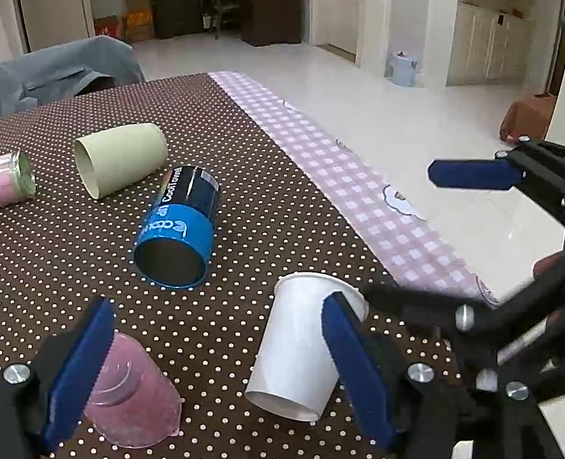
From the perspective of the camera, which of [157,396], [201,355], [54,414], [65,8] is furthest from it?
[65,8]

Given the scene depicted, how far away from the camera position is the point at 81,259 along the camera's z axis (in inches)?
12.86

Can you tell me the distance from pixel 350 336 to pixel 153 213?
0.239 meters

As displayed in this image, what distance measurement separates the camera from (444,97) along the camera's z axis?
283.6cm

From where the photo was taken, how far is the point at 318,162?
489 mm

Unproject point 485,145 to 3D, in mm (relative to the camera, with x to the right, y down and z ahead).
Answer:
(1456, -552, 2221)

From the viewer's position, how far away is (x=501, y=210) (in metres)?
1.725

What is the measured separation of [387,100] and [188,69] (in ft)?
5.675

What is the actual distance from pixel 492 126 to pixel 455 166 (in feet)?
9.567

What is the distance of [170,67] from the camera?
297.7cm

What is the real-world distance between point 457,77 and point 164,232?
12.289 ft

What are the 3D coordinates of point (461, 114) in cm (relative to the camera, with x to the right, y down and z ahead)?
(149.6, -88.4, 258.8)

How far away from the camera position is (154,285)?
31.4cm

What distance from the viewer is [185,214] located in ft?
0.971

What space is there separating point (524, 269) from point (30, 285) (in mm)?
1800

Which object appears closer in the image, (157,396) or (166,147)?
(157,396)

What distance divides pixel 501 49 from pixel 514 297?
172.78 inches

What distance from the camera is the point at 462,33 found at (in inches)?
110.93

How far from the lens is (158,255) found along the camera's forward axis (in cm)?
28.8

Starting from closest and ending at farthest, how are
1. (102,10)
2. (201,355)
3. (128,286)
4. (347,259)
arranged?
(201,355), (128,286), (347,259), (102,10)

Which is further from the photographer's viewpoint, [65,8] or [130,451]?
[65,8]

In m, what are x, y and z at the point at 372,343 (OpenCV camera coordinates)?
(0.026, 0.031, 0.095)

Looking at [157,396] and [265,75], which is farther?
[265,75]
